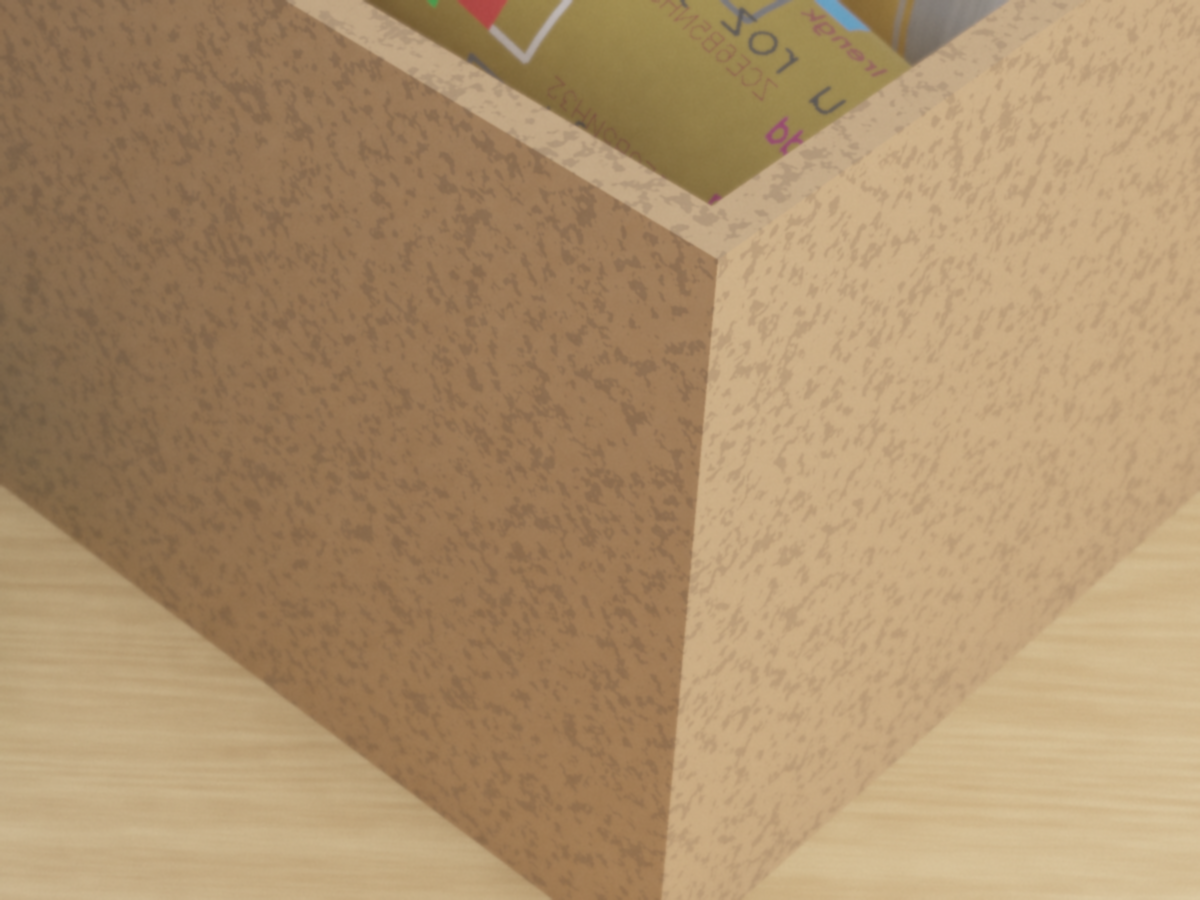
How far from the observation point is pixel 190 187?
530mm

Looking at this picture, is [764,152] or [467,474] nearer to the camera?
[467,474]

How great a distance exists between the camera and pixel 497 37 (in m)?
0.581

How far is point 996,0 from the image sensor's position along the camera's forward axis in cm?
63.1

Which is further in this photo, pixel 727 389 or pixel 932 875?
pixel 932 875

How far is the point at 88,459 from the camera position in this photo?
60.8 cm

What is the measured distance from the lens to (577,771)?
54.0 centimetres

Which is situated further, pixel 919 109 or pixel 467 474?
pixel 467 474

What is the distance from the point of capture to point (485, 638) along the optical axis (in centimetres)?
53.8

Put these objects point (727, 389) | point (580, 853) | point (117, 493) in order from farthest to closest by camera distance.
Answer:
1. point (117, 493)
2. point (580, 853)
3. point (727, 389)

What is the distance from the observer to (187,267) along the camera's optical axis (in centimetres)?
54.4

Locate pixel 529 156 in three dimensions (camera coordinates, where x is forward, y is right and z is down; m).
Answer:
(0.459, -0.011, -0.044)

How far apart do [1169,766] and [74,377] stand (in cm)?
22.6

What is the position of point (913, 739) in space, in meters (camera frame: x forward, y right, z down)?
(0.598, 0.061, 0.057)

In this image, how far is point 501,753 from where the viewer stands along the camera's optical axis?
1.820 ft

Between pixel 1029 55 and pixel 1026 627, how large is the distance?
16.4cm

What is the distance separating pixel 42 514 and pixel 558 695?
15.3cm

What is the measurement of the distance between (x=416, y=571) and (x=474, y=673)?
2.1 cm

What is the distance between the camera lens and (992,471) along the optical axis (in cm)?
56.0

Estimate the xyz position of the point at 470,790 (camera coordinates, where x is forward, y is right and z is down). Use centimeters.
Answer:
(57.0, -2.4, 6.3)

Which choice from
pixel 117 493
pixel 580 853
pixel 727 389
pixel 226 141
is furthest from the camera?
pixel 117 493

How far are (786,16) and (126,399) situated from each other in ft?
0.474

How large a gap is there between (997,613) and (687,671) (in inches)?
4.55
